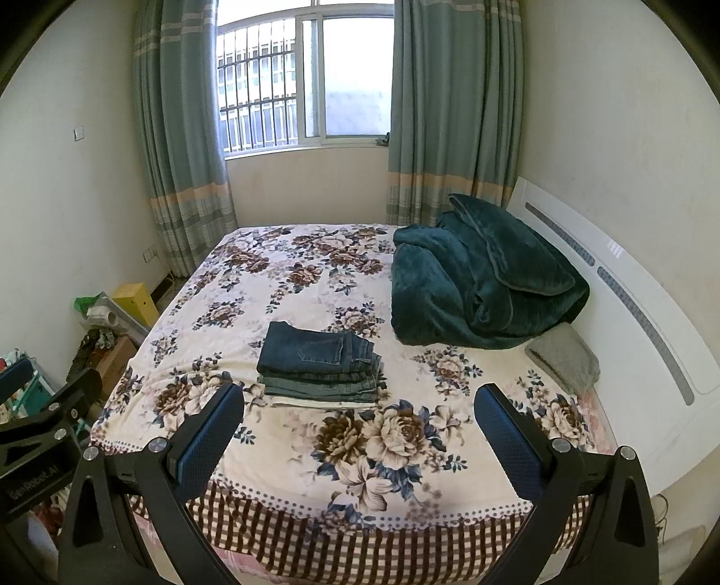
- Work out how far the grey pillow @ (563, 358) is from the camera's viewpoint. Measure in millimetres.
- 771 millimetres
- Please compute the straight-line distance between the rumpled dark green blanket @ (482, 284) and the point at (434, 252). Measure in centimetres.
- 24.5 centimetres
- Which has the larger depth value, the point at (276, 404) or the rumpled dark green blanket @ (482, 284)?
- the rumpled dark green blanket @ (482, 284)
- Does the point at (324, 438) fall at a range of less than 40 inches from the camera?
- yes
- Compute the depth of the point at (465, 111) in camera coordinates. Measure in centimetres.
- 124.9 centimetres
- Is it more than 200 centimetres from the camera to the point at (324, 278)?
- no
